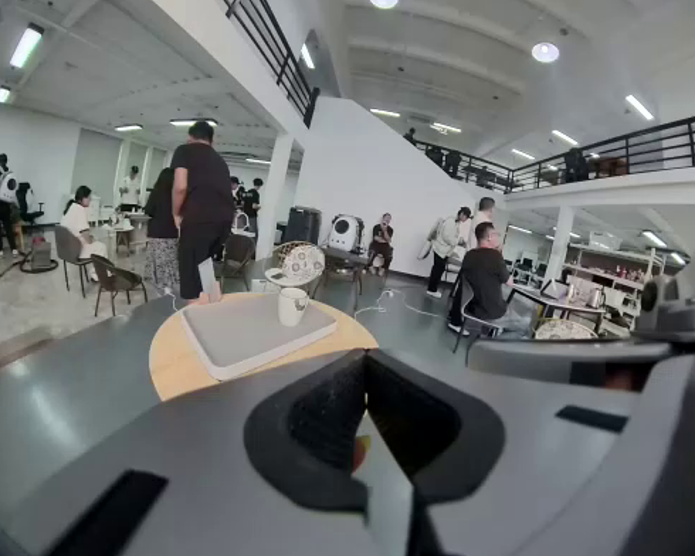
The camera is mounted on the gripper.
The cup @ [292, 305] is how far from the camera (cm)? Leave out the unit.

57.0

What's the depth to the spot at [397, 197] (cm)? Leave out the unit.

427.4

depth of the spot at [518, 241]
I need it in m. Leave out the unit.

6.629

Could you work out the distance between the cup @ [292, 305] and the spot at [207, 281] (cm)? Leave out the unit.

27.5

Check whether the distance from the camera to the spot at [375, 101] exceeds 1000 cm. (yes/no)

No

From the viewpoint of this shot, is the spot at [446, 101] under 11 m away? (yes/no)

Yes

